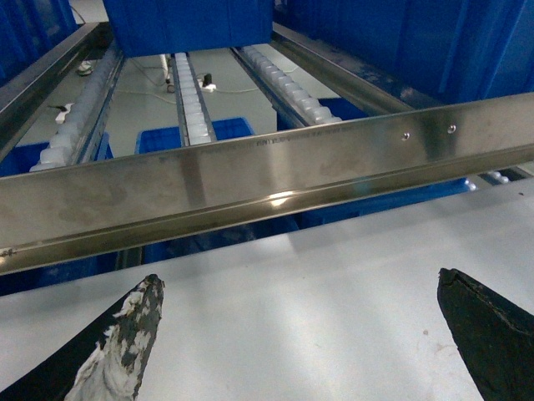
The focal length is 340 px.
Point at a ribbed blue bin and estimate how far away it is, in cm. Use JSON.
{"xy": [148, 27], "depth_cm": 65.1}
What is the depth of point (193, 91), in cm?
50.2
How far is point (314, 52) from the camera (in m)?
0.572
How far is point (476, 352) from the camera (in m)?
0.085
